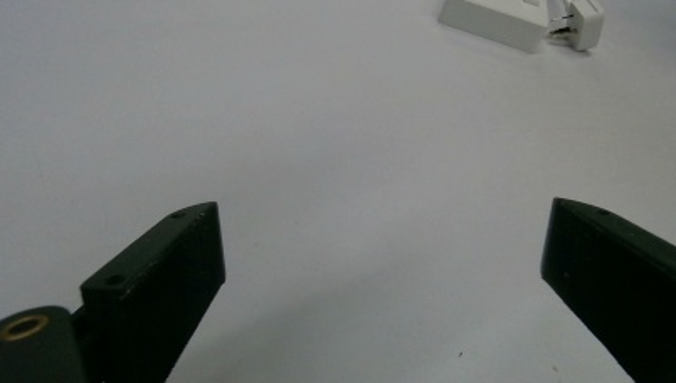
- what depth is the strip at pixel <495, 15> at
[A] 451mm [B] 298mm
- B
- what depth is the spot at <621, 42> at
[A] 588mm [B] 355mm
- B
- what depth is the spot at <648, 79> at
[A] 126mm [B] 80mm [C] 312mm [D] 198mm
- C
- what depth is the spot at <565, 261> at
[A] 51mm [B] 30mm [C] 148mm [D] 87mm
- D
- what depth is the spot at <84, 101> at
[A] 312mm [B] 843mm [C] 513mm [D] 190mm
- D
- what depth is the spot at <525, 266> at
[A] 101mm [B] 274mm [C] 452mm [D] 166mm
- D
